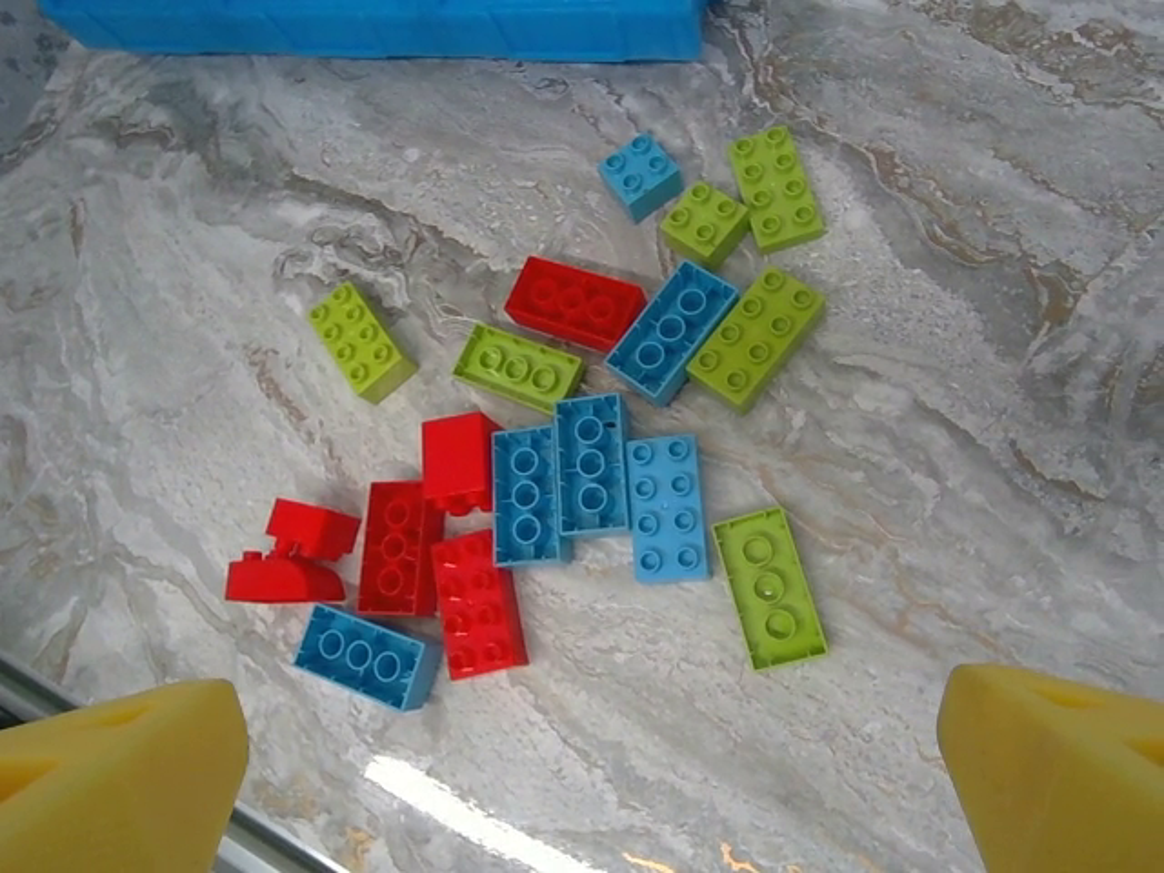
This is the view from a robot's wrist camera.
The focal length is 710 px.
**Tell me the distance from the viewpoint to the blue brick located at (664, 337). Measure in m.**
About 0.337 m.

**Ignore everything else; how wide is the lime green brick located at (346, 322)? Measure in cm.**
About 3.2 cm.

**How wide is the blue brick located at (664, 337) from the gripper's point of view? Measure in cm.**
About 3.1 cm.

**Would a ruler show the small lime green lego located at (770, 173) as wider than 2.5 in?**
No.

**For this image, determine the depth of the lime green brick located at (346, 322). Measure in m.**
About 0.388 m.

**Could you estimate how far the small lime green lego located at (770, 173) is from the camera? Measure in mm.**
About 353 mm.

